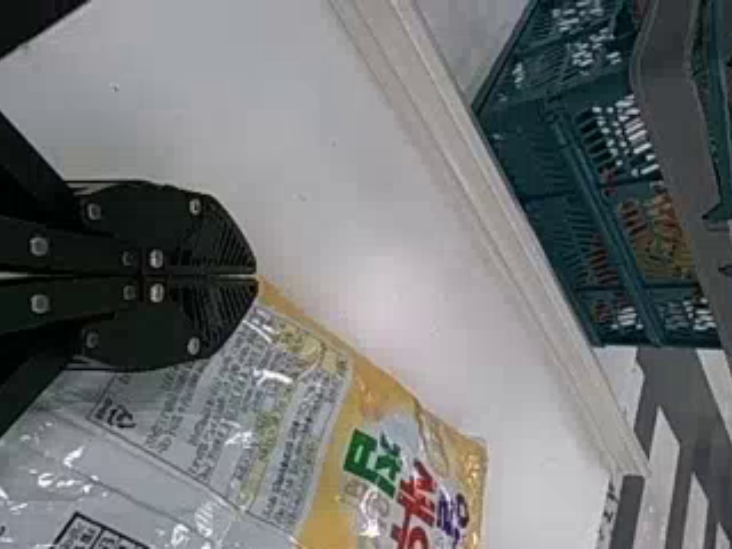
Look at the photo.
Operator: What's the distance to pixel (540, 444) from the camera position? (Unit: millimeters)
Robot: about 425mm
Operator: Along the viewing direction, how far away is pixel (579, 442)? (Unit: millimeters)
Robot: about 476mm
Operator: Using depth, how far is pixel (611, 293) from pixel (492, 122)? (Unit: millimeters)
Robot: about 198mm
